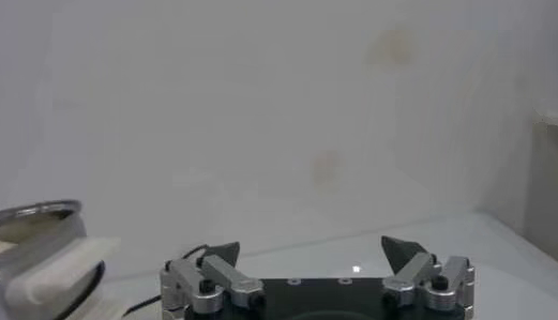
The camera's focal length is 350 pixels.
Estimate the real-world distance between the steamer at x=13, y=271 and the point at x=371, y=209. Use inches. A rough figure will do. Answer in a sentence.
The steamer at x=13, y=271 and the point at x=371, y=209 sit about 21in from each other.
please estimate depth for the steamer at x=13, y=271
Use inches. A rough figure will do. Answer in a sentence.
In camera coordinates, the steamer at x=13, y=271 has a depth of 11in.
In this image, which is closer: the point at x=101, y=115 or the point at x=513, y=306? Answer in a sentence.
Between the point at x=101, y=115 and the point at x=513, y=306, the one more in the foreground is the point at x=513, y=306.
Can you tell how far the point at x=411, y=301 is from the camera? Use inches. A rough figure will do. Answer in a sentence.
The point at x=411, y=301 appears at a camera distance of 6in.
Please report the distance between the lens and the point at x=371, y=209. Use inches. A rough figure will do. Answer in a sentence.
Looking through the camera, the point at x=371, y=209 is about 25in away.
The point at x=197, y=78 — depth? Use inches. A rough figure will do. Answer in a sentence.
The z-distance from the camera to the point at x=197, y=78 is 24in.
